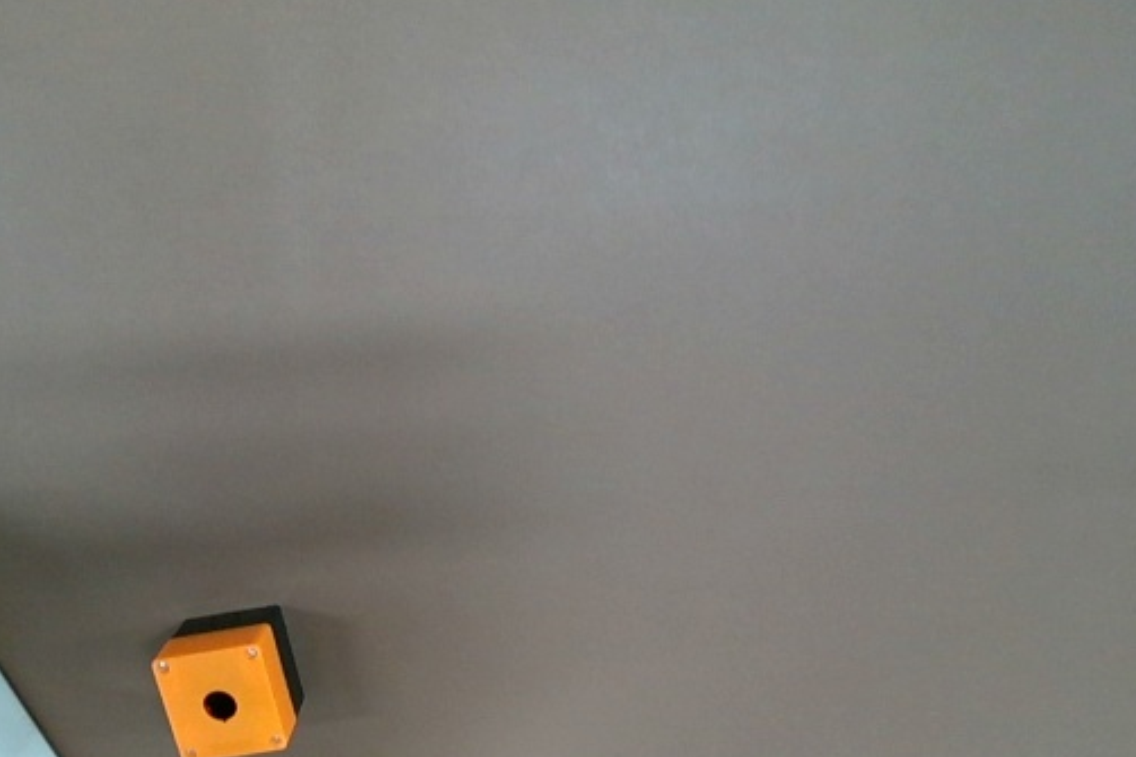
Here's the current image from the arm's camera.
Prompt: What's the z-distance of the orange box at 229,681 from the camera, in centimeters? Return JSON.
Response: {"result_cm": 56.2}

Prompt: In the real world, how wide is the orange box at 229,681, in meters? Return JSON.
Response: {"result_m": 0.086}

